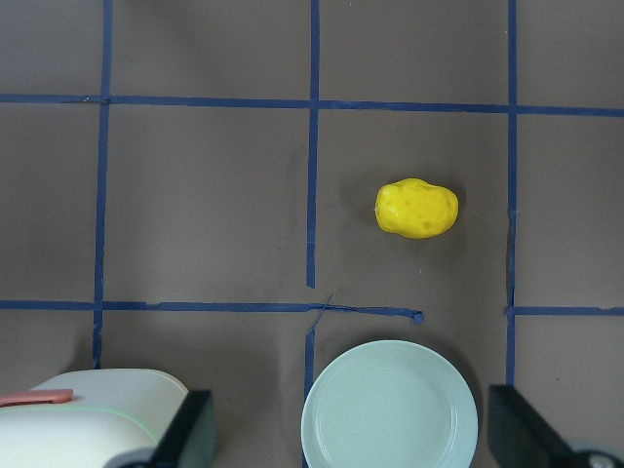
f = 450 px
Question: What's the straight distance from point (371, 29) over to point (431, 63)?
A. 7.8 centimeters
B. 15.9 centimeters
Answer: A. 7.8 centimeters

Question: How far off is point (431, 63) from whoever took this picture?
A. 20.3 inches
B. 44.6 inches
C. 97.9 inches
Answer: A. 20.3 inches

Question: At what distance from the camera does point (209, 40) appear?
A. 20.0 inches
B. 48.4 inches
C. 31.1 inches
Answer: A. 20.0 inches

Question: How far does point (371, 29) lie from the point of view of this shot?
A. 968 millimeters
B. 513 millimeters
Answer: B. 513 millimeters

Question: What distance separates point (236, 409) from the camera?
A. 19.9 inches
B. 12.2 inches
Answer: A. 19.9 inches

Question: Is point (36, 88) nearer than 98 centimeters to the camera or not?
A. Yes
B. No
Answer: A. Yes

